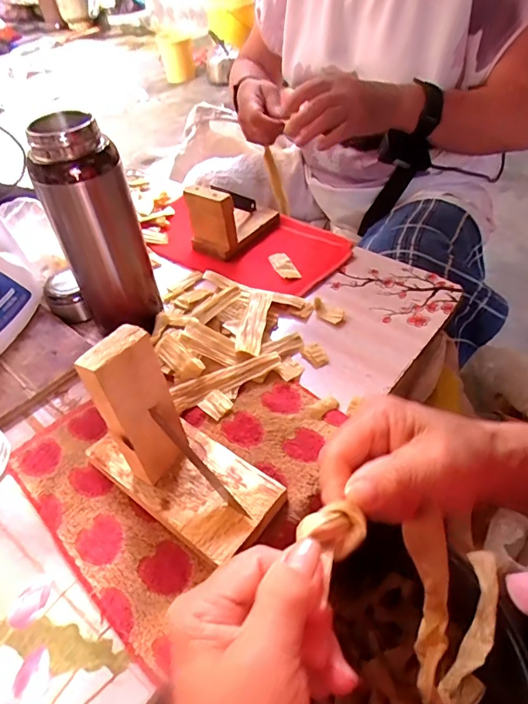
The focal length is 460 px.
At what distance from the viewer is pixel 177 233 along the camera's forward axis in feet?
1.97

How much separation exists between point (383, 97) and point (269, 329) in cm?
32.1

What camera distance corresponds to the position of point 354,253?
555mm

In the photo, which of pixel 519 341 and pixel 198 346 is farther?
pixel 519 341

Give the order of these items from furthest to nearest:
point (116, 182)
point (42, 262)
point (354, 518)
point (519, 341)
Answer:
point (519, 341), point (42, 262), point (116, 182), point (354, 518)

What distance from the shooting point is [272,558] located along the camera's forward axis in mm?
209

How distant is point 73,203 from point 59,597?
0.30m

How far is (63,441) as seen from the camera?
39.0cm

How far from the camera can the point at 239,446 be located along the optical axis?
380mm

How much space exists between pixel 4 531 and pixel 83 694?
0.435 feet

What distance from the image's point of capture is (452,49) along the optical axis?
1.982 feet

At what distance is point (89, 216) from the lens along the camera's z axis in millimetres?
390

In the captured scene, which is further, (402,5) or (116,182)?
(402,5)

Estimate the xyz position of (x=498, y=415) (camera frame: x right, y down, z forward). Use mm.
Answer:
(337, 92, 654)

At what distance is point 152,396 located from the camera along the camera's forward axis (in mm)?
307

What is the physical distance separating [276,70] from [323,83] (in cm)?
29.0

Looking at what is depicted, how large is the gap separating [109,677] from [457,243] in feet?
2.02

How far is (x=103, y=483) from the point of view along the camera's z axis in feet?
1.19

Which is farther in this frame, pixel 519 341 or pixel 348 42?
pixel 519 341

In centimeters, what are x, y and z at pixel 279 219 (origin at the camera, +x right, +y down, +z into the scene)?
(2.0, -17.6, 60.4)

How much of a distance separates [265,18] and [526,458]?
2.576 feet

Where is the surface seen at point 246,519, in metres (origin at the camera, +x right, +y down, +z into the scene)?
(-0.012, 0.116, 0.315)

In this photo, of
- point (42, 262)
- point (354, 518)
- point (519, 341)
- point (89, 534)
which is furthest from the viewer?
point (519, 341)
